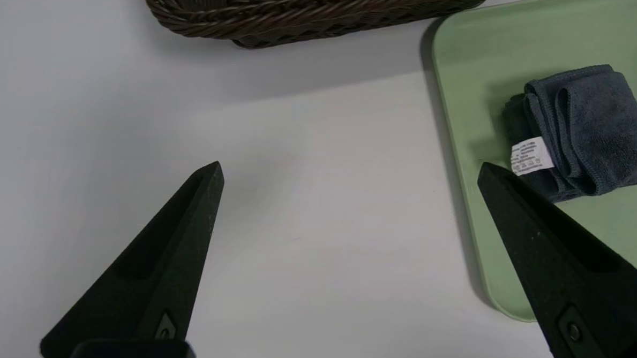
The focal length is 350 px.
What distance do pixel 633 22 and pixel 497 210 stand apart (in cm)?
33.2

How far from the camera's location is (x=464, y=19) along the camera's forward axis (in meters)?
0.308

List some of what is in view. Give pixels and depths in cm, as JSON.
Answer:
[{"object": "cloth", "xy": [585, 130], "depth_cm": 25.6}]

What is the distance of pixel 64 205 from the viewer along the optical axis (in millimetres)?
312

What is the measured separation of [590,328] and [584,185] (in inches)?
9.00

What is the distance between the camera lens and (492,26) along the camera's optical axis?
1.017 feet

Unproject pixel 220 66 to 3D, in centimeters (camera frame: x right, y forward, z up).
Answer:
(-9.0, 32.2, 10.4)

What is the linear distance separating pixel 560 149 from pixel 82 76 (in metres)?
0.420

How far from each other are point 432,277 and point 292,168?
0.152m

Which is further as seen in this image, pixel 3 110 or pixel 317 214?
pixel 3 110

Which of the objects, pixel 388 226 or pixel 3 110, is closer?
pixel 388 226

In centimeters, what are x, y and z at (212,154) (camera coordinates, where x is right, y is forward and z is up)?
(-9.4, 31.1, 2.2)

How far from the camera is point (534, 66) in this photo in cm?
30.4

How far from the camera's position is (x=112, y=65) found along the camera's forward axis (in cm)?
32.8

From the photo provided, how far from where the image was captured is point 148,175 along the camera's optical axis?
312mm

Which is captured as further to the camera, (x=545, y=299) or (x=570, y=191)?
(x=570, y=191)

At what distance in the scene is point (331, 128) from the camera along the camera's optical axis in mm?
308

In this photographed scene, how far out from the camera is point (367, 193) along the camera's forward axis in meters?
0.299
